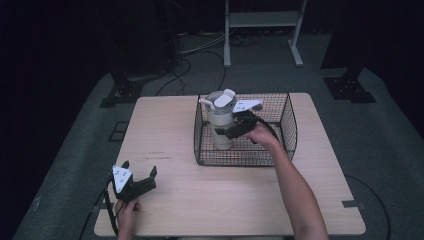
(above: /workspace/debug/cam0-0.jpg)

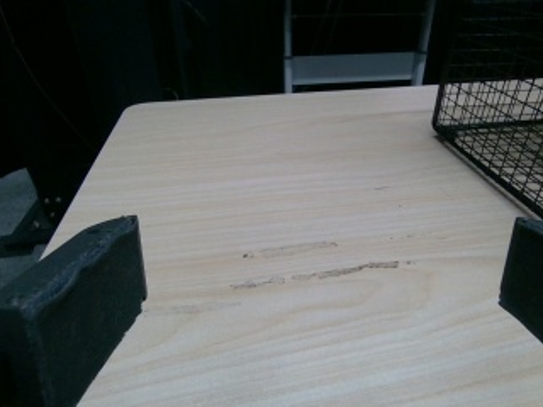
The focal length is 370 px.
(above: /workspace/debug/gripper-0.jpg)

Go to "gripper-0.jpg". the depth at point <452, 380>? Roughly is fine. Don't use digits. one hundred fifty-one millimetres
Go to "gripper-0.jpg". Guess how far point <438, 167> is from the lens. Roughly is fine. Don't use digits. three hundred eleven millimetres
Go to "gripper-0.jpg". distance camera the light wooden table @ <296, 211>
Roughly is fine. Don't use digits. two hundred sixty-eight millimetres
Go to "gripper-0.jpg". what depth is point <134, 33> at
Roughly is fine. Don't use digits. one thousand three hundred ninety-five millimetres
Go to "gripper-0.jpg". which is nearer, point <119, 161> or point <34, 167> point <119, 161>
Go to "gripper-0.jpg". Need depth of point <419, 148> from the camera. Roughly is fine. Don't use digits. three hundred forty-four millimetres
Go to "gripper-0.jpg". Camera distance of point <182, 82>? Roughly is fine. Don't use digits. one thousand six hundred thirty-six millimetres
